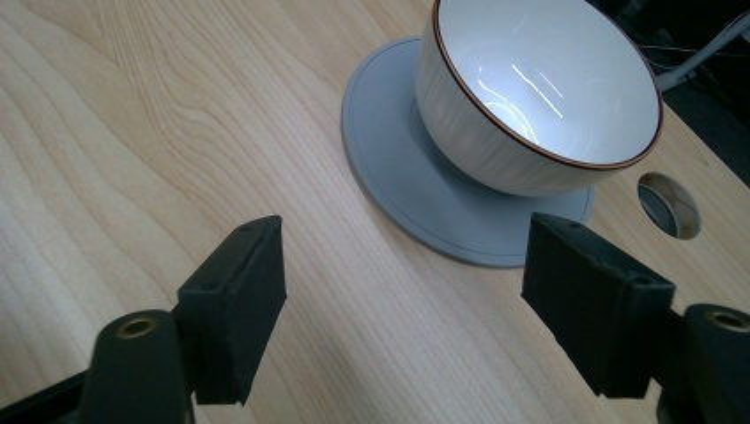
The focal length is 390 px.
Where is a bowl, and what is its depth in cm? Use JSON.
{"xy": [519, 140], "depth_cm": 14.2}
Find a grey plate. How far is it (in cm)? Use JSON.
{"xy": [464, 218], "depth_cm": 20.0}
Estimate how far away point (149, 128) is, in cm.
17.9
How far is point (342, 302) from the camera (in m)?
0.169
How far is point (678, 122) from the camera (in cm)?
30.4
